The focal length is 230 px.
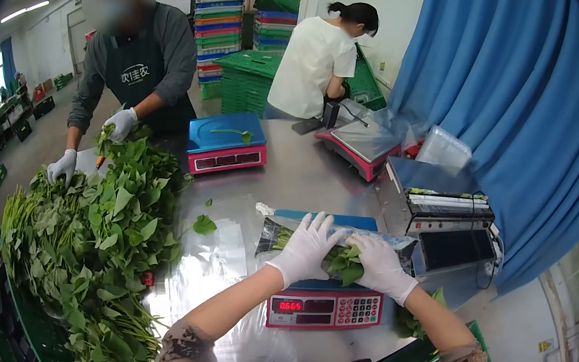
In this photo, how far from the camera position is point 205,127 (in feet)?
2.701

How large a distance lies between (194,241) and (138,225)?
0.175 metres

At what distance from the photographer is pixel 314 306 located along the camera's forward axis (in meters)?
0.470

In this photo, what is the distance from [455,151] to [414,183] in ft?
0.922

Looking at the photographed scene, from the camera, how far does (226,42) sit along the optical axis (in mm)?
2120

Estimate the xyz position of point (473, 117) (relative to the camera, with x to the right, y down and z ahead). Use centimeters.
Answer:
(83.6, -30.5, 74.5)

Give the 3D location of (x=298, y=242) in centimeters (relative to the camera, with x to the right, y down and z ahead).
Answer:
(1.6, 10.8, 38.8)

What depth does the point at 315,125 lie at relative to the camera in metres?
1.113

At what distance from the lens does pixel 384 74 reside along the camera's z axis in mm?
1363

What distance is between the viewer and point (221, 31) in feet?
6.563

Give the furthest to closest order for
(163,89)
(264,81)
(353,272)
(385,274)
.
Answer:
(264,81), (163,89), (353,272), (385,274)

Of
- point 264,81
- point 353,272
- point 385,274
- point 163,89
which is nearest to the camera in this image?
point 385,274

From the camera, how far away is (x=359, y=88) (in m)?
1.499

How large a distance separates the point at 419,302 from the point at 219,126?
83.6 centimetres

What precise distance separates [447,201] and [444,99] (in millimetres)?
596

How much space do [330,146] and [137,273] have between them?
852 mm

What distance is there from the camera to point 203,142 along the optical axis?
76.8 centimetres

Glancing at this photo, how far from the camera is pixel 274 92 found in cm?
109.2

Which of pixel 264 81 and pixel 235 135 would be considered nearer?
pixel 235 135

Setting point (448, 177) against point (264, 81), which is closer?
point (448, 177)

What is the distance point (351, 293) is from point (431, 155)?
28.31 inches

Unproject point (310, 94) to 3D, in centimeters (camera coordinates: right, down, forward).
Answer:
(10.0, -42.7, 104.8)

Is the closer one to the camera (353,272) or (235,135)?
(353,272)
